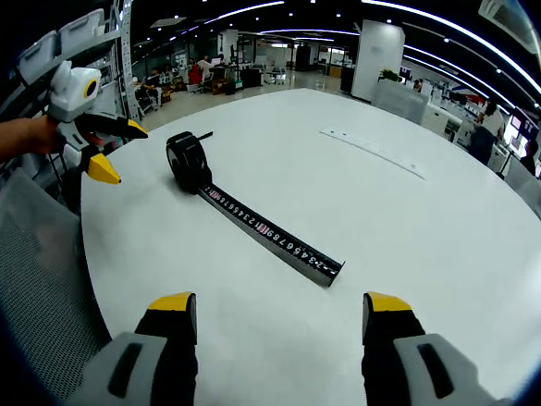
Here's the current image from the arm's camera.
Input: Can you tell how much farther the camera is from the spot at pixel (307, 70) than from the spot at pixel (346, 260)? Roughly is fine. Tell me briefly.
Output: Depth difference is 494 cm.
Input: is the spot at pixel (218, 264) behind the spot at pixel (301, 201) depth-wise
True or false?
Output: False
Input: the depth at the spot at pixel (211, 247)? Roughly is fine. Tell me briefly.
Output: Depth: 22 cm.
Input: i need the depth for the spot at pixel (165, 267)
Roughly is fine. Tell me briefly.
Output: The camera is 20 cm from the spot at pixel (165, 267).
